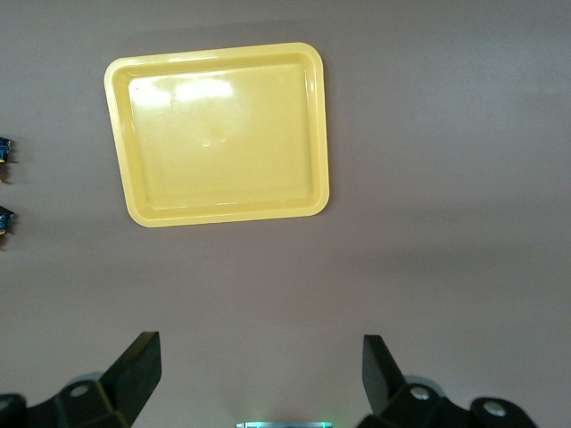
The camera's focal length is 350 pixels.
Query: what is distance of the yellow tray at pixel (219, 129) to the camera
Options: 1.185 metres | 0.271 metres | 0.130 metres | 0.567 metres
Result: 0.567 metres
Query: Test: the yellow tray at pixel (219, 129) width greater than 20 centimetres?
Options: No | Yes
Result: Yes
